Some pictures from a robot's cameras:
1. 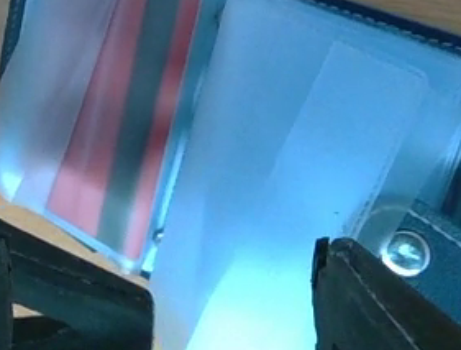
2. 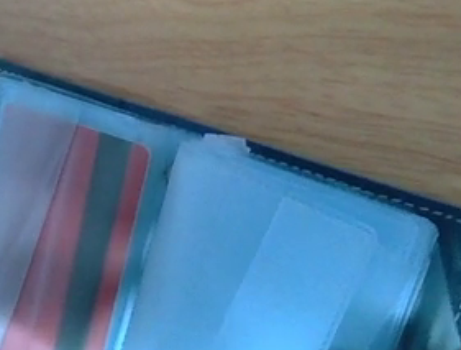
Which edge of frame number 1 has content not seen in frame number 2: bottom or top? bottom
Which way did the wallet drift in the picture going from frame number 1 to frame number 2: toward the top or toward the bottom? toward the bottom
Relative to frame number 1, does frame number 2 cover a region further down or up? up
